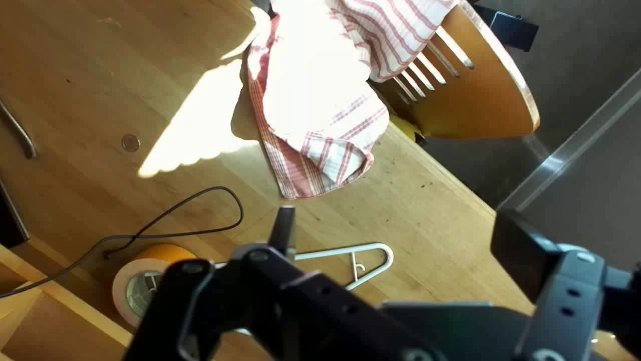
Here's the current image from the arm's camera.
1. What's the depth to the chair at [476, 96]?
a. 49.2 centimetres
b. 98.0 centimetres
c. 138.3 centimetres
d. 69.4 centimetres
a
2. Find the distance between the spot at pixel [88, 117] and the camera.
a. 89.9 centimetres
b. 51.7 centimetres
b
3. Between the spot at pixel [556, 100] and the spot at pixel [332, 54], which is nearer the lens?
a. the spot at pixel [556, 100]
b. the spot at pixel [332, 54]
b
4. Does the spot at pixel [418, 61] or the spot at pixel [543, 214] sit farther from the camera?
a. the spot at pixel [543, 214]
b. the spot at pixel [418, 61]
a
5. Work out whether the spot at pixel [604, 108] or the spot at pixel [352, 65] is the more distant one.
a. the spot at pixel [604, 108]
b. the spot at pixel [352, 65]
a
6. What distance is there between the spot at pixel [332, 54] and the chair at [476, 96]?
a. 10.9 centimetres
b. 20.0 centimetres
b
